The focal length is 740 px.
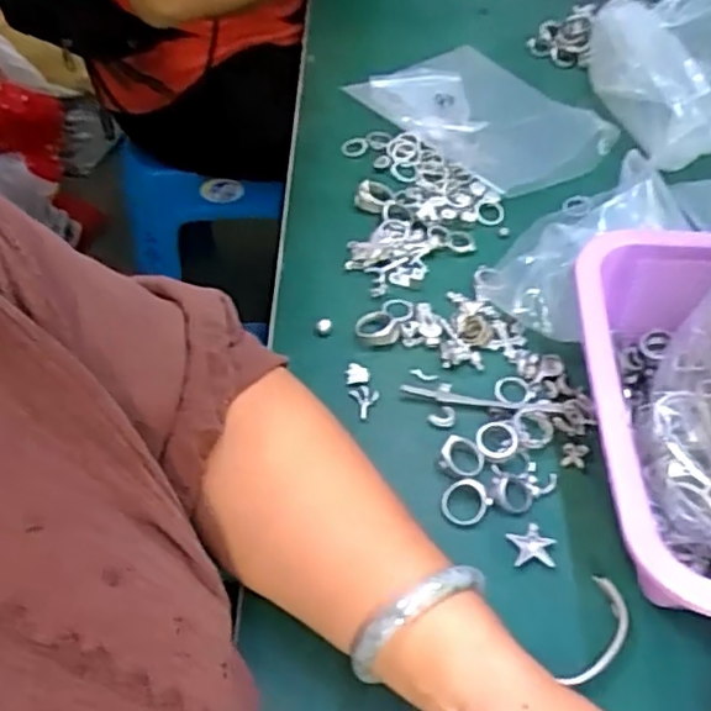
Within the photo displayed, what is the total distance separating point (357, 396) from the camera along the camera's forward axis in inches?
17.57

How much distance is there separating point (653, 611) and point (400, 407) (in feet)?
0.56

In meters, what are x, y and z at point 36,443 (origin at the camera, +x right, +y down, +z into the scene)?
(-0.101, 0.028, 0.235)

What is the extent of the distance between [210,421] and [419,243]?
24.9cm

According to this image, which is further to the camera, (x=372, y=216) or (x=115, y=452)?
(x=372, y=216)

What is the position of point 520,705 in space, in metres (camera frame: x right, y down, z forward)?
(0.060, 0.126, 0.268)

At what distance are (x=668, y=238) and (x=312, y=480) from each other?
250 millimetres

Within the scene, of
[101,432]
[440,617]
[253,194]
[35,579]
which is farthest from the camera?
[253,194]

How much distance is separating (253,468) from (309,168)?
325mm

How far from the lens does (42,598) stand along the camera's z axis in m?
0.22

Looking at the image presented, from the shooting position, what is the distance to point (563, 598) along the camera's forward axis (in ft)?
1.22

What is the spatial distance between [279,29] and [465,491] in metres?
0.67

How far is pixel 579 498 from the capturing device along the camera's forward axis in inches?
16.06

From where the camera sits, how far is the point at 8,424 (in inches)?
8.92

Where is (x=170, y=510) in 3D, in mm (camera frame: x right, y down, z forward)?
(-73, 61, 291)

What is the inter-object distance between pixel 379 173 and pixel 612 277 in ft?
0.69

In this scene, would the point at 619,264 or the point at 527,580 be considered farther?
the point at 619,264

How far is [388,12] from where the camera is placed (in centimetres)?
78.0

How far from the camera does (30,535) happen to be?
221 millimetres

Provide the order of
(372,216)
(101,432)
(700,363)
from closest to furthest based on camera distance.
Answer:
(101,432) < (700,363) < (372,216)

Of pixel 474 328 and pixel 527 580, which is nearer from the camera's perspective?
pixel 527 580

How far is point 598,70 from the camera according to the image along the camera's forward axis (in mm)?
660

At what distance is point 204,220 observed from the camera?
104.6 cm
